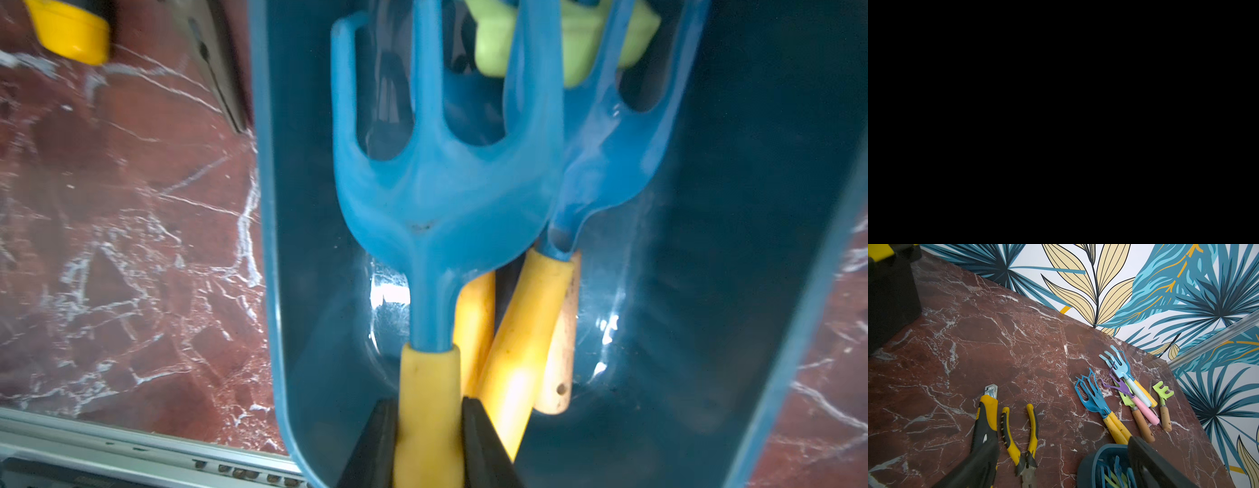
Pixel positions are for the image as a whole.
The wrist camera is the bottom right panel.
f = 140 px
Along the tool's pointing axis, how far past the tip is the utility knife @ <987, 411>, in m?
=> Around 0.101 metres forward.
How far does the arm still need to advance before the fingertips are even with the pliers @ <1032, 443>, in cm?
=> I'd say 8.7 centimetres.
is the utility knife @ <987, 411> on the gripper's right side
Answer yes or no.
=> no
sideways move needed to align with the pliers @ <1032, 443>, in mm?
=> Maybe 51 millimetres to the left.
